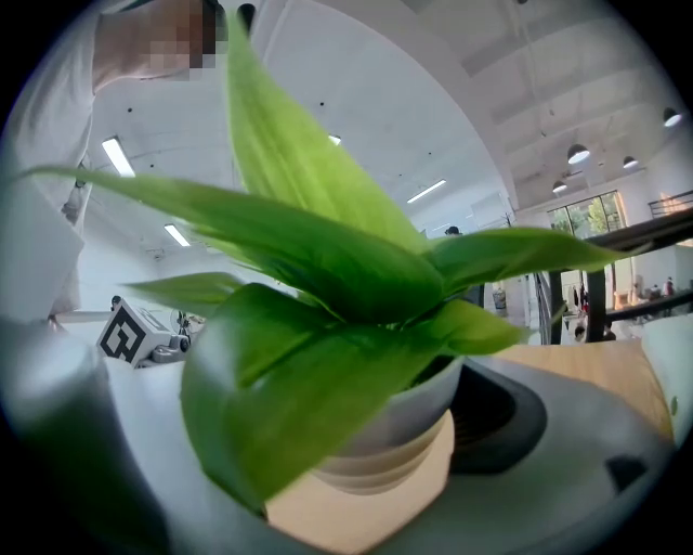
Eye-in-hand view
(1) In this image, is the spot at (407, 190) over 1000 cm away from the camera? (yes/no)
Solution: No.
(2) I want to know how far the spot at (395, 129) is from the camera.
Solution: Roughly 247.4 cm.
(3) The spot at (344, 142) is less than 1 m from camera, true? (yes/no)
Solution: No.
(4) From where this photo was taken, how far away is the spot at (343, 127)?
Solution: Approximately 222.5 cm.
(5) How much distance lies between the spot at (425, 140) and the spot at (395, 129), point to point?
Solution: Straight line: 86.5 cm.
